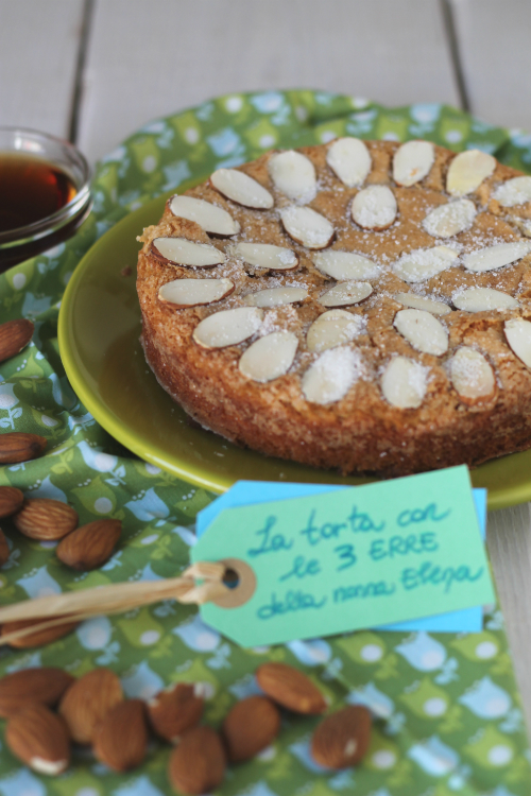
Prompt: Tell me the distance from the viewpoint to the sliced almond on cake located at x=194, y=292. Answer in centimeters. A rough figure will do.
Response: It's roughly 36 cm from the lens.

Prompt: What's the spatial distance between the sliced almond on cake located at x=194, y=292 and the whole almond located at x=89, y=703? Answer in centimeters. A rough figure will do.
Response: They're about 13 cm apart.

